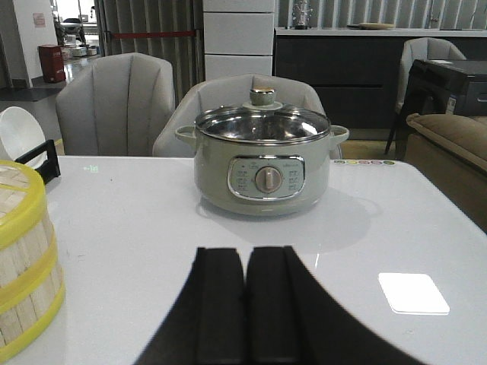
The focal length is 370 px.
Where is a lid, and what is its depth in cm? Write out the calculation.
Pixel: (286, 125)
Edge pixels: (196, 127), (329, 122)
Size in the image = √((329 - 196)² + (127 - 122)²) = 133 px
Actual size ≈ 22.6 cm
Depth = focal length × actual size / size in the image = 370 × 22.6 / 133 = 62.9 cm
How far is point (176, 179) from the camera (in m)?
0.78
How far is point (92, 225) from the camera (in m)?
0.60
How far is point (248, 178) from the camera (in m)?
0.57
